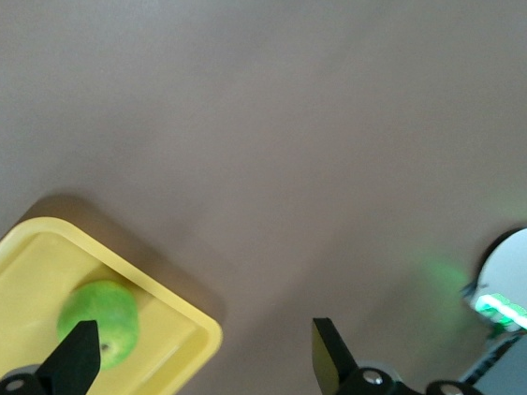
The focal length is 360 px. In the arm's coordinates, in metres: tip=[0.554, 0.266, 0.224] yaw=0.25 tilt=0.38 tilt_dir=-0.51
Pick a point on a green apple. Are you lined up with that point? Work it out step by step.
Green apple: at (101, 300)
Spot straight below the gripper: (154, 176)
Offset right in the picture: about -0.063 m
Offset up in the picture: about -0.102 m
Picture right, in the arm's axes = (cos(yaw), sin(yaw)) = (cos(0.25), sin(0.25)) = (0.969, 0.247)
Picture up, in the arm's axes = (-sin(yaw), cos(yaw)) = (-0.247, 0.969)
Move = offset right * picture right + offset up * picture up = -0.063 * (0.969, 0.247) + (-0.102) * (-0.247, 0.969) = (-0.036, -0.114) m
New position = tip + move = (0.554, 0.266) + (-0.036, -0.114) = (0.518, 0.152) m
Length of the move = sqrt((-0.036)^2 + (-0.114)^2) = 0.120 m
Lined up (within 0.02 m)? 0.120 >= 0.02, so no
